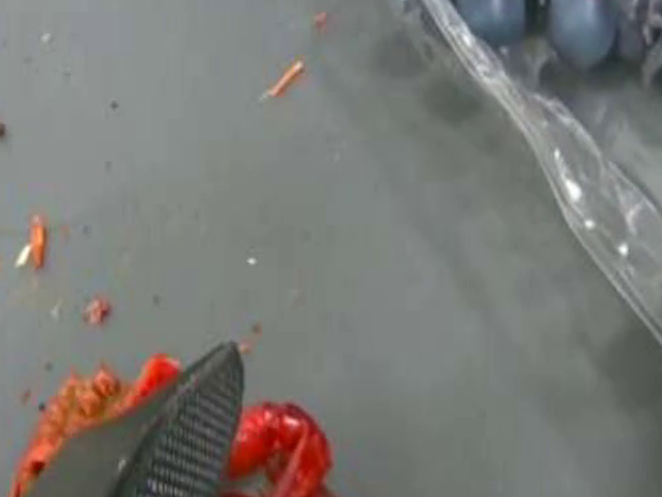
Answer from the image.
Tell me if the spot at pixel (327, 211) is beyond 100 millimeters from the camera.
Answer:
Yes
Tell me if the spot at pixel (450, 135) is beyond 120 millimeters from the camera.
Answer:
Yes
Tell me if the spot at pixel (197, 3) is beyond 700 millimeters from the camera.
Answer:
No
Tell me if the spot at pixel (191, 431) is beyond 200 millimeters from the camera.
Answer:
No
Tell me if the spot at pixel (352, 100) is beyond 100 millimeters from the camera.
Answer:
Yes
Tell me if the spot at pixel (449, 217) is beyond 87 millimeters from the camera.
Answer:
Yes
